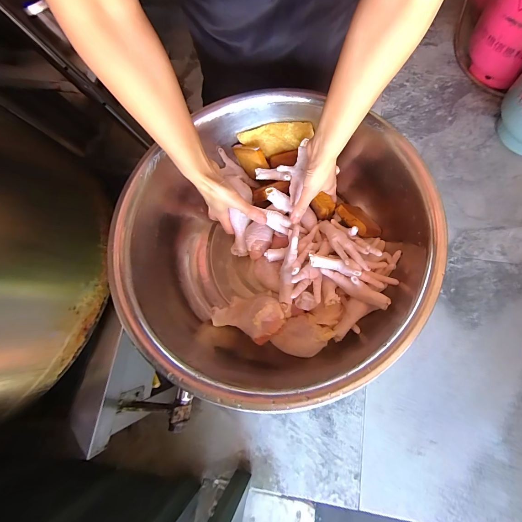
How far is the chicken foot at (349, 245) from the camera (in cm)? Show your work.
Opposite edges: (324, 220), (378, 256)
True span ≈ 10.2 cm
Span in the image = sqrt((378 - 324)^2 + (256 - 220)^2) = 65 px
Focal length ≈ 280 px
Depth = focal length * true span / span in the image = 280 * 10.2 / 65 = 43.9 cm
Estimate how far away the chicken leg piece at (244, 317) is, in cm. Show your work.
Opposite edges: (211, 319), (285, 319)
True span ≈ 11.3 cm
Span in the image = 285 - 211 = 74 px
Depth = focal length * true span / span in the image = 280 * 11.3 / 74 = 42.8 cm
